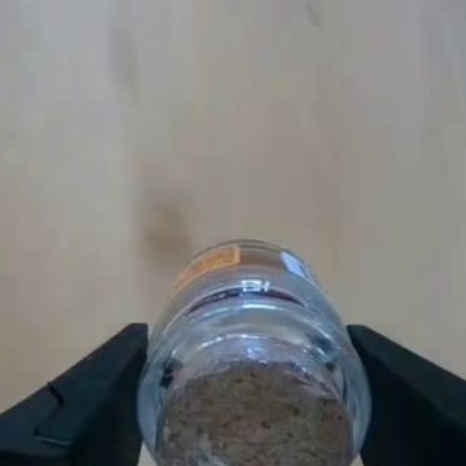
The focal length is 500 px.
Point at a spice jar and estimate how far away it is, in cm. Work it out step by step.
Position in the image: (252, 391)
Edges: (144, 437), (346, 336)
Apparent span = sqrt((346 - 144)^2 + (437 - 336)^2) = 226 px
Actual span ≈ 3.9 cm
Distance from the camera = focal length * actual span / apparent span = 500 * 3.9 / 226 = 8.6 cm
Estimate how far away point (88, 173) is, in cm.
24.1
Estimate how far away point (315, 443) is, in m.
0.080
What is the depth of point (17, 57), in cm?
23.1
